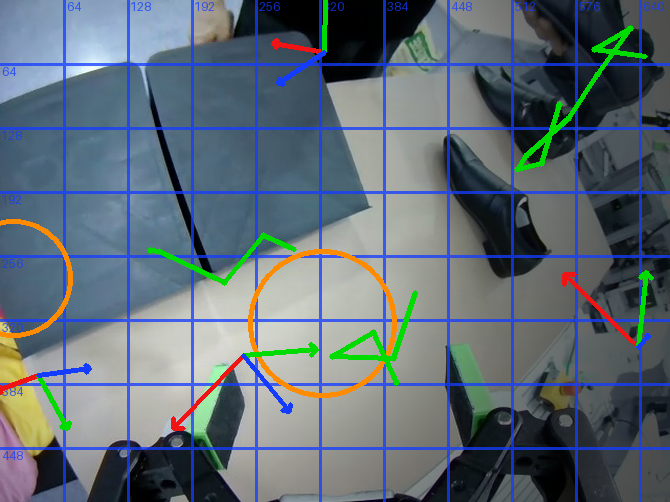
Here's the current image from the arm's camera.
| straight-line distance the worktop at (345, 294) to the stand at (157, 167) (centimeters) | 28.1 |
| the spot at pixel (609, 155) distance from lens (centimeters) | 261.8 |
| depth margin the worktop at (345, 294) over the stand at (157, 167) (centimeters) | 15.3 |
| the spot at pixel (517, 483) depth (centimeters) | 69.6 |
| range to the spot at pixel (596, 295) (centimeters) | 226.7 |
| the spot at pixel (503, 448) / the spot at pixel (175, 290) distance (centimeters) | 33.6 |
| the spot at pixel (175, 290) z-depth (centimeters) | 35.0 |
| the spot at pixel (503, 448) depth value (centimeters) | 8.0 |
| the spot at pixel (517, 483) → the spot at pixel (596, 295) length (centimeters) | 214.1 |
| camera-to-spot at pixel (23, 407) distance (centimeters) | 56.6 |
